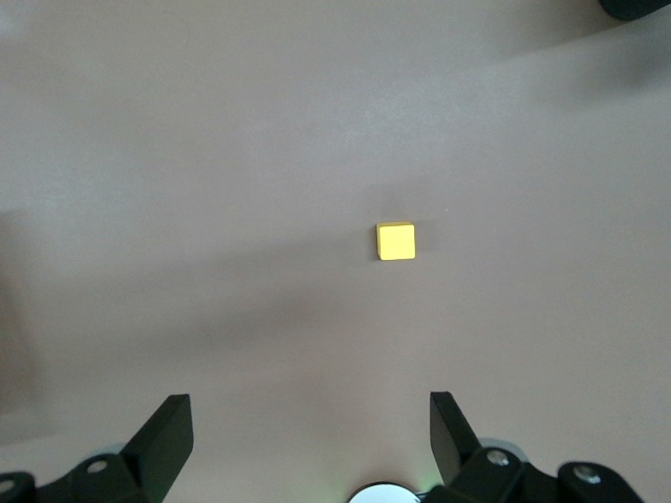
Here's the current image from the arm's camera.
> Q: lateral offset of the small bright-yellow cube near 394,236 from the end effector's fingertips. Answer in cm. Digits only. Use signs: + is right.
9.7
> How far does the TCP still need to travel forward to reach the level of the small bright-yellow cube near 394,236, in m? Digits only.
0.428
